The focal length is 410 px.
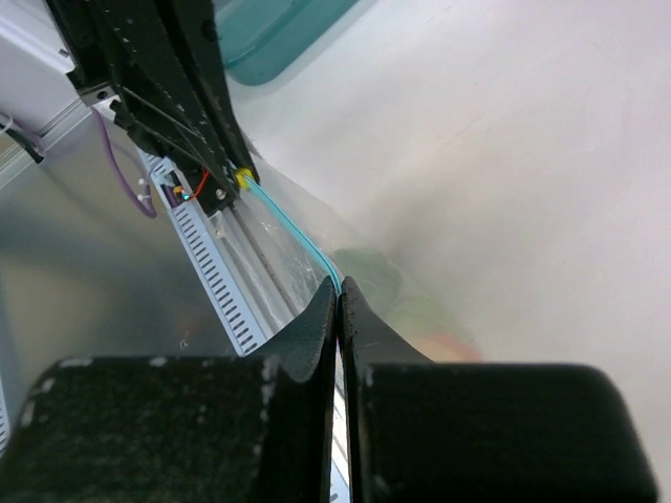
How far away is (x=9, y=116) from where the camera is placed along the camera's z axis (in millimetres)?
664

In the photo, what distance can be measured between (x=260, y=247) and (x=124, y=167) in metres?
0.297

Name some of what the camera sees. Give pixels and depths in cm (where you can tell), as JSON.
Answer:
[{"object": "yellow slider", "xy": [242, 179], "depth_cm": 22.9}, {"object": "strip", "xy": [301, 237]}]

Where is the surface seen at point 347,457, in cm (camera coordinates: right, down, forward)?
(0.1, 3.1, 6.2)

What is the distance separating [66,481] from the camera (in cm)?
3.0

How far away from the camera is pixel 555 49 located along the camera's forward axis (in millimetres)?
480

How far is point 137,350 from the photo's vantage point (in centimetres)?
52.0

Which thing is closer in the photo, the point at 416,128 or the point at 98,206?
the point at 416,128

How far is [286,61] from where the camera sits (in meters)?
0.596

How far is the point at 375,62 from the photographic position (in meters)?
0.555

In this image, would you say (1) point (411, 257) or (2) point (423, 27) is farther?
(2) point (423, 27)

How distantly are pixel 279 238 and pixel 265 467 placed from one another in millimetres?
483

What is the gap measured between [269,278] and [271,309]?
3.9cm

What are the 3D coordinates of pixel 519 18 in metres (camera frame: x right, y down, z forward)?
(0.225, -0.297, 0.508)

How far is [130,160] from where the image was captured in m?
0.638

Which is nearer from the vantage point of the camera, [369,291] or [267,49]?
[369,291]

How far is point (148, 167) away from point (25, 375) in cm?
33.8

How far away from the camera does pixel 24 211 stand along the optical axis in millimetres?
682
